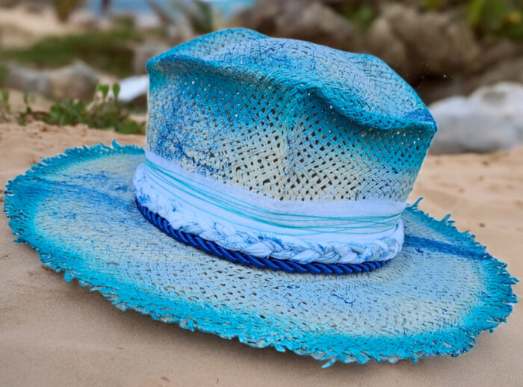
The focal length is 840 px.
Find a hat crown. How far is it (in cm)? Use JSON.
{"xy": [286, 119], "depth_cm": 57.0}
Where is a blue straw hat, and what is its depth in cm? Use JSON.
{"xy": [270, 208], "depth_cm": 58.1}
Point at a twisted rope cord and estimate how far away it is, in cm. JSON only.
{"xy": [253, 259], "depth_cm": 58.1}
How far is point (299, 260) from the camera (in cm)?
58.7
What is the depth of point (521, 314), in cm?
68.7
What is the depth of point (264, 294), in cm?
55.8
